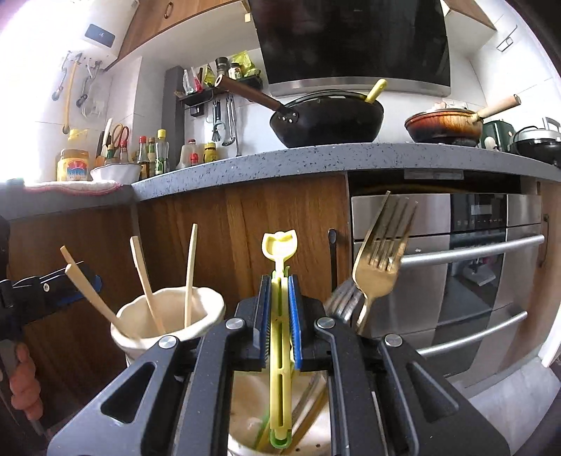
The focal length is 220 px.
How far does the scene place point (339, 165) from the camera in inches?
12.26

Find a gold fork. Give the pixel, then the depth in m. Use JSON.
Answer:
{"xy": [377, 266], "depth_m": 0.115}

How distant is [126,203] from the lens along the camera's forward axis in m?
0.411

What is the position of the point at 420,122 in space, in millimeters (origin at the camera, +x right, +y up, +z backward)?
(457, 347, -519)

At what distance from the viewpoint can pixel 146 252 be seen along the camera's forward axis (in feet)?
1.484

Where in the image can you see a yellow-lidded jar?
(72, 165)

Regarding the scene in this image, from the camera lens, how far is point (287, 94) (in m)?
0.850

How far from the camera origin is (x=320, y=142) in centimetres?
54.8

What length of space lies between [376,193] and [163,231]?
436 millimetres

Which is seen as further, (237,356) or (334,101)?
(334,101)

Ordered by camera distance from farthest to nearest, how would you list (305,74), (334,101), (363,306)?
(305,74) → (334,101) → (363,306)

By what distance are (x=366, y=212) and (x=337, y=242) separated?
7.1cm

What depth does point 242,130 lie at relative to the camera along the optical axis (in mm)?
921

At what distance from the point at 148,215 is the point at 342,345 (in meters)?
0.492

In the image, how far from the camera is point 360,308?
11.2cm

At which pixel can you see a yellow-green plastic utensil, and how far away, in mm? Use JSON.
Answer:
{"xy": [281, 350], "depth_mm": 95}

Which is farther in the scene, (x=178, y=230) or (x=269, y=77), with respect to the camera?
(x=269, y=77)

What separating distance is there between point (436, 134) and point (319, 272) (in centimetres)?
57.9

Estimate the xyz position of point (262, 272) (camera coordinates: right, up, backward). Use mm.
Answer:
(-30, -78, -396)

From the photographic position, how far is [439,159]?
0.894ft
